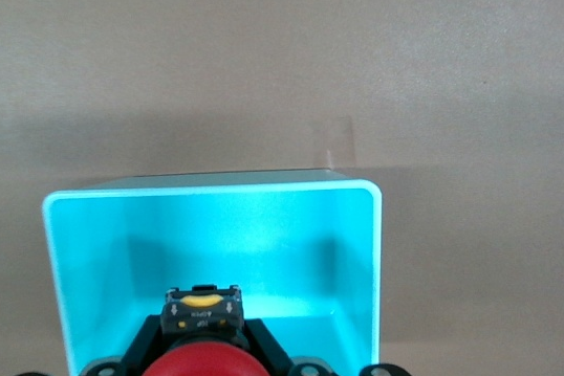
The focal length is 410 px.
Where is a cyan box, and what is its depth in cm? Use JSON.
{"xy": [294, 237], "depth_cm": 24.1}
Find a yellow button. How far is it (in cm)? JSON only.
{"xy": [195, 301], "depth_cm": 14.4}
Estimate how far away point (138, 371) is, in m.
0.120
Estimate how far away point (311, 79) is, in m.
0.223
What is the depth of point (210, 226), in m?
0.244
